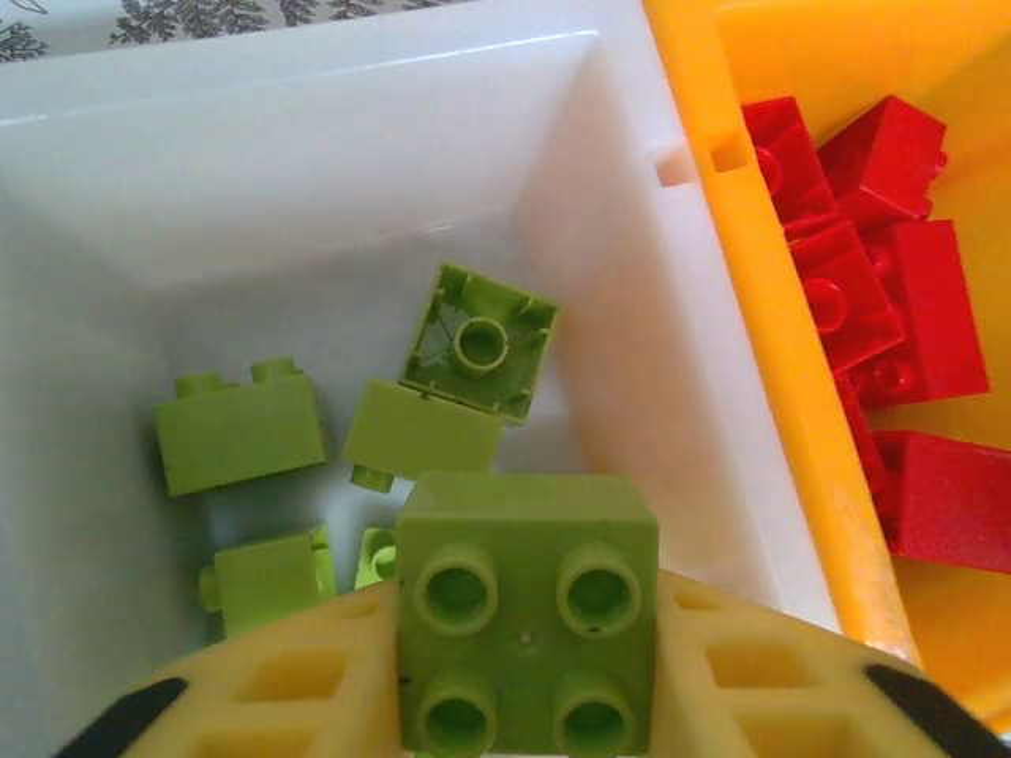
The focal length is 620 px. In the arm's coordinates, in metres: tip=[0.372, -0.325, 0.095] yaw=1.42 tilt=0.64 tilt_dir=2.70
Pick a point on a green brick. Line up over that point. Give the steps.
Green brick: at (528, 624)
Going straight down, the gripper lands at: (522, 605)
Gap right in the picture ≈ -0.003 m
Gap up in the picture ≈ 0.002 m
Picture right, in the arm's axes = (cos(yaw), sin(yaw)) = (cos(1.42), sin(1.42)) = (0.150, 0.989)
Picture up, in the arm's axes = (-sin(yaw), cos(yaw)) = (-0.989, 0.150)
Move = gap right · picture right + gap up · picture up = -0.003 · (0.150, 0.989) + 0.002 · (-0.989, 0.150) = (-0.002, -0.003) m
New position = tip + move = (0.372, -0.325) + (-0.002, -0.003) = (0.370, -0.328) m
Length of the move = √((-0.002)² + (-0.003)²) = 0.004 m
Lined up to begin with (within 0.02 m)? 0.004 < 0.02, so yes
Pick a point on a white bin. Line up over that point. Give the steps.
White bin: at (223, 204)
Going straight down, the gripper lands at: (522, 605)
Gap right in the picture ≈ -0.054 m
Gap up in the picture ≈ 0.073 m
Picture right, in the arm's axes = (cos(yaw), sin(yaw)) = (cos(1.42), sin(1.42)) = (0.150, 0.989)
Picture up, in the arm's axes = (-sin(yaw), cos(yaw)) = (-0.989, 0.150)
Move = gap right · picture right + gap up · picture up = -0.054 · (0.150, 0.989) + 0.073 · (-0.989, 0.150) = (-0.080, -0.042) m
New position = tip + move = (0.372, -0.325) + (-0.080, -0.042) = (0.292, -0.367) m
Length of the move = √((-0.080)² + (-0.042)²) = 0.090 m
Lined up to begin with (within 0.02 m)? 0.090 ≥ 0.02, so no
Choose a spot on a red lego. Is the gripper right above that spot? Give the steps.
Red lego: at (882, 161)
Going straight down, the gripper lands at: (522, 605)
Gap right in the picture ≈ 0.108 m
Gap up in the picture ≈ 0.101 m
Picture right, in the arm's axes = (cos(yaw), sin(yaw)) = (cos(1.42), sin(1.42)) = (0.150, 0.989)
Picture up, in the arm's axes = (-sin(yaw), cos(yaw)) = (-0.989, 0.150)
Move = gap right · picture right + gap up · picture up = 0.108 · (0.150, 0.989) + 0.101 · (-0.989, 0.150) = (-0.084, 0.122) m
New position = tip + move = (0.372, -0.325) + (-0.084, 0.122) = (0.288, -0.203) m
Length of the move = √((-0.084)² + 0.122²) = 0.148 m
Lined up (within 0.02 m)? 0.148 ≥ 0.02, so no
